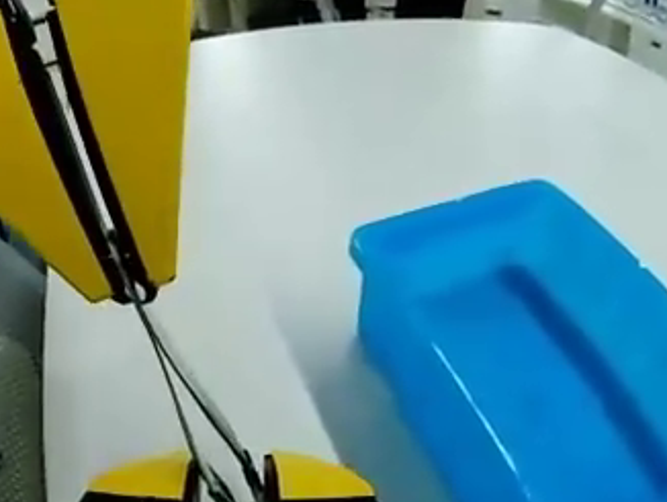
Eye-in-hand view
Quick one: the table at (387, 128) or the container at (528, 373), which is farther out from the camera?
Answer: The table
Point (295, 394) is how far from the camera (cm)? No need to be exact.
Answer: 17 cm
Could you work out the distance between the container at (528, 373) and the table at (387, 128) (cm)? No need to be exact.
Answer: 25 cm
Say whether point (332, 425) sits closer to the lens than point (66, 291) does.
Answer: Yes
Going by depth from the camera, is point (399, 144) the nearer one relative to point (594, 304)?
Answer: No
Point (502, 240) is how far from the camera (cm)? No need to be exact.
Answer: 21 cm
